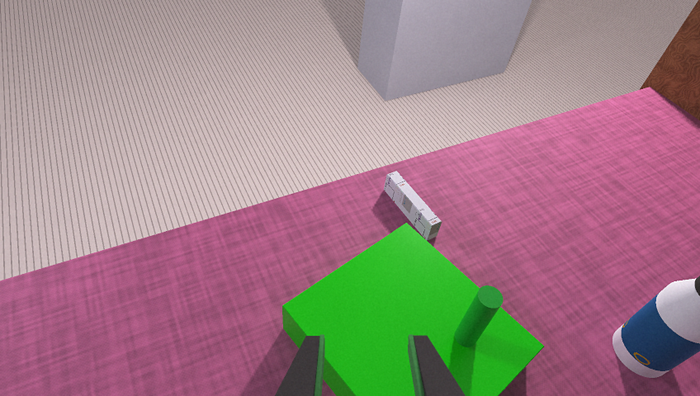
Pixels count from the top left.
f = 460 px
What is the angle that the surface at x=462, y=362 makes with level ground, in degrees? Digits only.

0

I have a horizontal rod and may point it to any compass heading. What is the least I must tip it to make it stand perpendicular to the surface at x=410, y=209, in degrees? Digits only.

1

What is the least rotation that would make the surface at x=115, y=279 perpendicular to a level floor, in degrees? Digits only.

90

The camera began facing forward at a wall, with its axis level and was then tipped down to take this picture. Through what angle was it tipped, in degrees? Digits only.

48

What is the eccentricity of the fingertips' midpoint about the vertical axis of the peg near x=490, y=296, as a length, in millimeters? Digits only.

146

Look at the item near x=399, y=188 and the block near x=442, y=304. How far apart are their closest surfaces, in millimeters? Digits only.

27

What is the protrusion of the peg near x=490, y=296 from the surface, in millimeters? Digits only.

62

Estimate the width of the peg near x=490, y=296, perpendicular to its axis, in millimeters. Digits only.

17

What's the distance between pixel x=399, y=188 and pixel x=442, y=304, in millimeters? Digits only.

143

